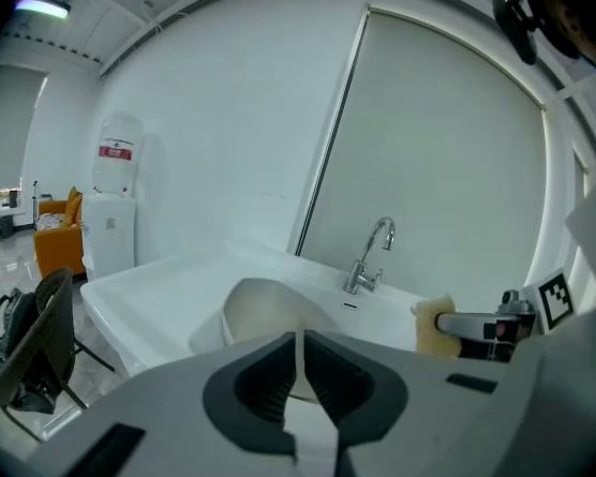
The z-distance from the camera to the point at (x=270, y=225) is 23.6 inches.
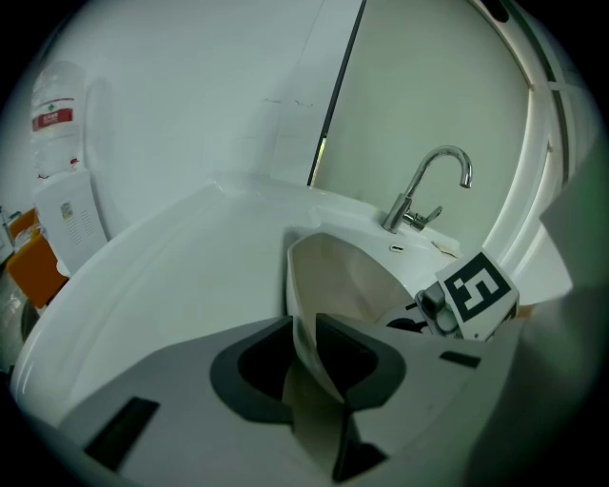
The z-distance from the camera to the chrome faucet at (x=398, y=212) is 13.5 inches.
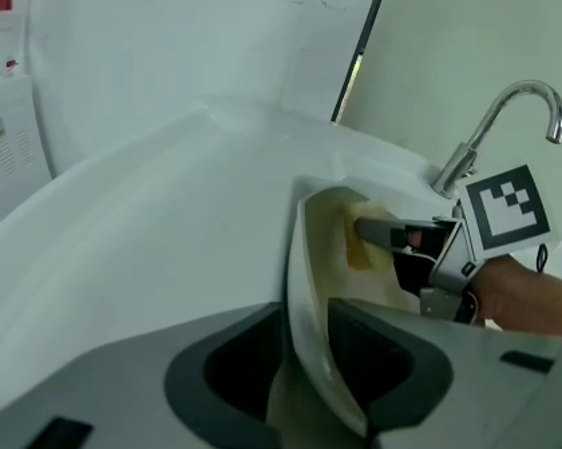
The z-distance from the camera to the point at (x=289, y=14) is 9.0 inches.
